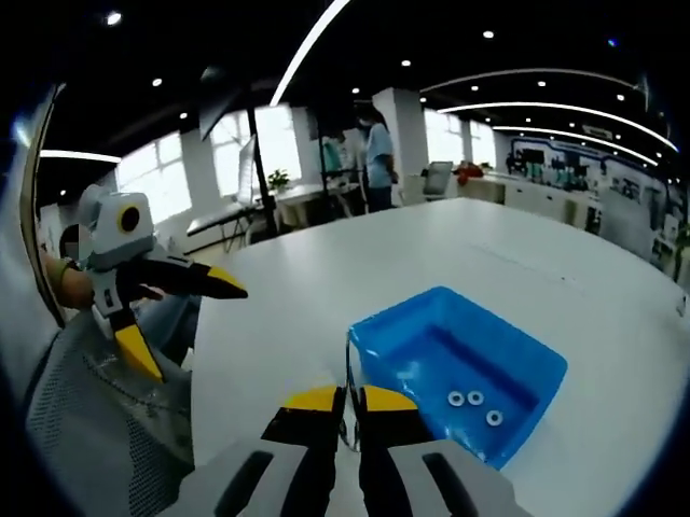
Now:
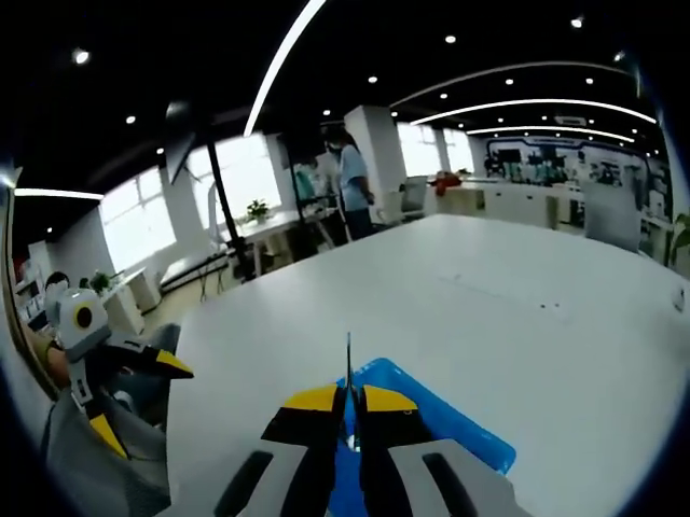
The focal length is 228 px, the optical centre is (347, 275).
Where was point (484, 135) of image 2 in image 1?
[510, 132]
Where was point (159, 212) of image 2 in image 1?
[176, 177]
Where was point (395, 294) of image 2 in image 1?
[428, 252]
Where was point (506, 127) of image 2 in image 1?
[532, 128]
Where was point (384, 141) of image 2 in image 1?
[410, 125]
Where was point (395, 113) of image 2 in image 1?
[423, 99]
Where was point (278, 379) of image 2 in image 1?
[321, 311]
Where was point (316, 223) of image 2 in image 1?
[338, 197]
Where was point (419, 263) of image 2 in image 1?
[448, 232]
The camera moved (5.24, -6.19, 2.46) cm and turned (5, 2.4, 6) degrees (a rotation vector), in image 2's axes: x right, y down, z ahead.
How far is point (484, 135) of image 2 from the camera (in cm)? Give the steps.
Same point in image 1: (510, 132)
Lens distortion: too large to triangulate
Estimated depth ≈ 464.9 cm
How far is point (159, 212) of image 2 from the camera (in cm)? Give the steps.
Same point in image 1: (176, 177)
Lens distortion: too large to triangulate
Estimated depth ≈ 295.6 cm
